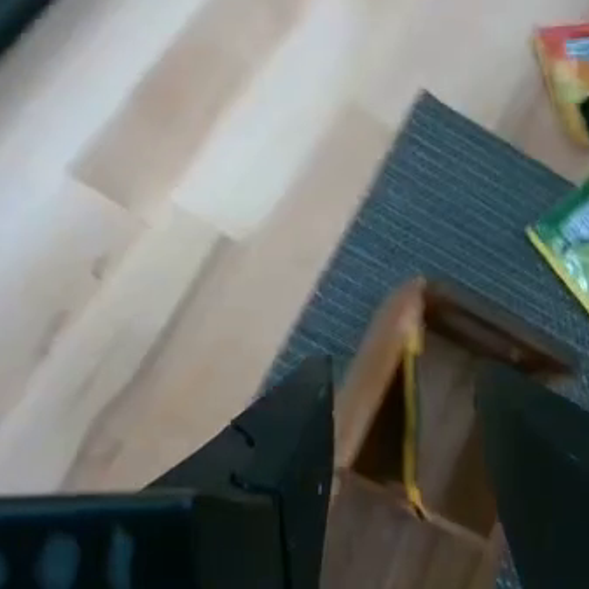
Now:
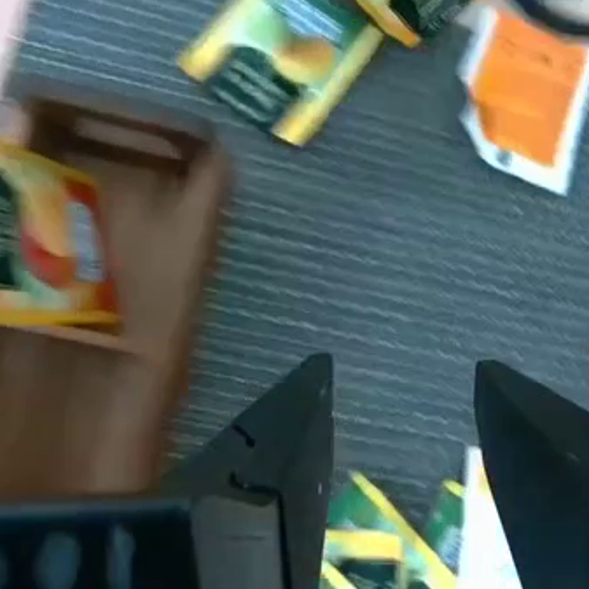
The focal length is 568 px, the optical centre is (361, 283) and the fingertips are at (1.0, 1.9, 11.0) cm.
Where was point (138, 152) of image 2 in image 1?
[475, 342]
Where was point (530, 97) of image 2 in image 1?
out of view
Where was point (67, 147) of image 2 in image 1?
[424, 325]
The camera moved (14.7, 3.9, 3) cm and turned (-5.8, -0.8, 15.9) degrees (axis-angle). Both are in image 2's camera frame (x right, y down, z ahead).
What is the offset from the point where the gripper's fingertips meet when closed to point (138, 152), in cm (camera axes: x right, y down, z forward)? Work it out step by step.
Match in image 1: (475, 342)
Lens distortion: small
Corrected for the turn = (475, 342) rotated by (5.8, 0.8, -15.9) degrees = (487, 251)
Disparity in x = 487 - 138 = 349 px
Pixels from centre = 487 - 361 = 126 px
Depth = (focal length * move right - pixels from centre * move ahead) / disparity = (568 * 14.7 - 126 * 3) / 349 = (8349.6 - 378) / 349 = 7971.6 / 349 = 22.8 cm
Right of the camera = (x - centre x) * depth / focal length = (138 - 361) * 22.8 / 568 = -9.0 cm
Down from the camera = (y - centre y) * depth / focal length = (152 - 283) * 22.8 / 568 = -5.3 cm
Offset = (right, down, depth) - fingertips = (-9.0, -5.3, 22.8) - (1.0, 1.9, 11.0) = (-10.0, -7.2, 11.8) cm
Would closing now pinch that exact spot? no
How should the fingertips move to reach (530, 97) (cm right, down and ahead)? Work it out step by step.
Match in image 1: out of view, so can't triangulate
Depth by eye: about 28.4 cm
Right of the camera = (x - centre x) * depth / focal length = (530 - 361) * 28.4 / 568 = 8.4 cm
Down from the camera = (y - centre y) * depth / focal length = (97 - 283) * 28.4 / 568 = -9.3 cm
Offset = (right, down, depth) - fingertips = (8.4, -9.3, 28.4) - (1.0, 1.9, 11.0) = (7.4, -11.2, 17.4) cm
Would closing now pinch that exact spot? no
